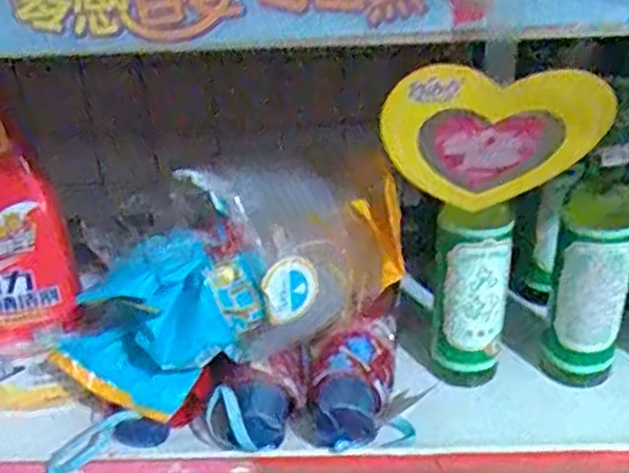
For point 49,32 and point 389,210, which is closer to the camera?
point 49,32

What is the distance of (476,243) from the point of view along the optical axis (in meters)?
0.461

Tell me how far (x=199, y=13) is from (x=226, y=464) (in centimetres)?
27.5

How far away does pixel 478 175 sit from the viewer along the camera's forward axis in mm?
327

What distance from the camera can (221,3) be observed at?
0.982ft

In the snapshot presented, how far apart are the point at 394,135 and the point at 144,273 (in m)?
0.165

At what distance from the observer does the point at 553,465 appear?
0.449 metres

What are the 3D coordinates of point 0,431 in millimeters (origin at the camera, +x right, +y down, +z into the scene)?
(-222, 138, 509)

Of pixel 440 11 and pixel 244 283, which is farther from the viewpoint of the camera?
pixel 244 283

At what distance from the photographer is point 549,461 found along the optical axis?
44.9 cm

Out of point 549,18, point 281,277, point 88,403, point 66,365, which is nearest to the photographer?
point 549,18

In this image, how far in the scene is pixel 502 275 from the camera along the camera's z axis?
1.583 feet

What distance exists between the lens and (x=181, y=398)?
463 mm

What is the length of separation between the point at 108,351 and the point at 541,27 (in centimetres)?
31.4

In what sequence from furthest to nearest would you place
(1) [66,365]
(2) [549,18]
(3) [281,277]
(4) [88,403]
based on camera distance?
(4) [88,403] > (1) [66,365] > (3) [281,277] > (2) [549,18]

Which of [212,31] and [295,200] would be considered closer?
[212,31]

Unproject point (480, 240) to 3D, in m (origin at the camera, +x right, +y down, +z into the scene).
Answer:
(0.105, 0.002, 0.461)

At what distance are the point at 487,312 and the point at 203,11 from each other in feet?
0.928

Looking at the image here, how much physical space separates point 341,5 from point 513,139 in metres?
0.092

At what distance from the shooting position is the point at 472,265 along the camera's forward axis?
0.465 m

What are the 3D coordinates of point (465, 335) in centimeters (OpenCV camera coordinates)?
(10.1, 6.7, 49.1)

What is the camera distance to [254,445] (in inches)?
18.06

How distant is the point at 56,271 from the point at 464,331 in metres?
0.269
